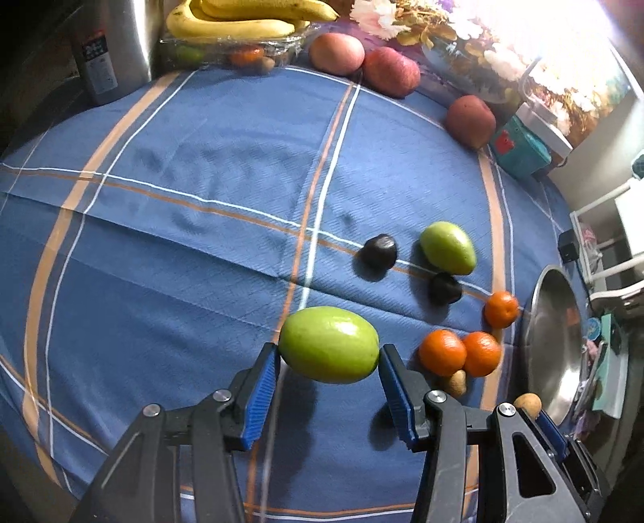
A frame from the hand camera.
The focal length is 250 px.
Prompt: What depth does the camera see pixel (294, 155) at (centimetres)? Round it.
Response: approx. 19 cm

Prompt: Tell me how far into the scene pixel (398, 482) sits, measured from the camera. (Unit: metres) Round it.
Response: approx. 0.15 m

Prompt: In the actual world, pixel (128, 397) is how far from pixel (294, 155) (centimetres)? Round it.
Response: approx. 23 cm

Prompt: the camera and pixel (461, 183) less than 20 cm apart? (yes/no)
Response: no

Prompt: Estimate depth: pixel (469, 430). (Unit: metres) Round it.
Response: approx. 0.06 m

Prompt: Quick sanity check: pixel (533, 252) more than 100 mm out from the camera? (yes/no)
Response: yes

